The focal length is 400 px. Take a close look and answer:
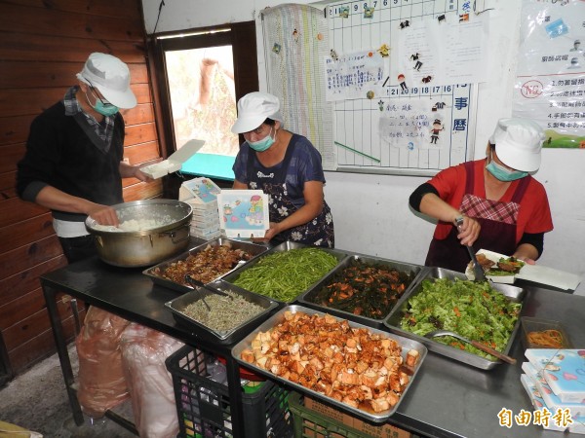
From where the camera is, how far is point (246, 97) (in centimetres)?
283

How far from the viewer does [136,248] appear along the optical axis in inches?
94.7

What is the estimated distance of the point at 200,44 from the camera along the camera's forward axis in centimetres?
420

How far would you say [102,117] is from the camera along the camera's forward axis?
297 cm

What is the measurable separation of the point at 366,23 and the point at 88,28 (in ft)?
8.49

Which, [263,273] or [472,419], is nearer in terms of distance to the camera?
[472,419]

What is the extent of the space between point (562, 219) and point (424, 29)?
1724 mm

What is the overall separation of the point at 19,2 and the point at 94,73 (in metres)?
1.32

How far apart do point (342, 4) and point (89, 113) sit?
2158 millimetres

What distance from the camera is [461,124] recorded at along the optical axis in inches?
120

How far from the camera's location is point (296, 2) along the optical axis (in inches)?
138

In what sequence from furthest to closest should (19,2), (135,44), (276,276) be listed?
(135,44), (19,2), (276,276)

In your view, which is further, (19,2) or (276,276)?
(19,2)

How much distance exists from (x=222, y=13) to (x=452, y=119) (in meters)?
2.42

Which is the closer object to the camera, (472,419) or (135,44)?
(472,419)

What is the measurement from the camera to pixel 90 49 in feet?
12.5

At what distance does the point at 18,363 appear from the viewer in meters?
3.54

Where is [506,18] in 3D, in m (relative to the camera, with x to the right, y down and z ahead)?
(1.46, -1.37, 2.74)

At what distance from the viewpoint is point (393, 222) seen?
3605 mm

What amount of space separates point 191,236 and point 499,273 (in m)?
2.08

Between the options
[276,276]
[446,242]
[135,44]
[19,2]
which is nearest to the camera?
[276,276]

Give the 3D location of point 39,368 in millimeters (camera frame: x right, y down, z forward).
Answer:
(-2292, 1355, 3641)

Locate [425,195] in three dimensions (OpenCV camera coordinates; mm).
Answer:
(853, -153, 2576)
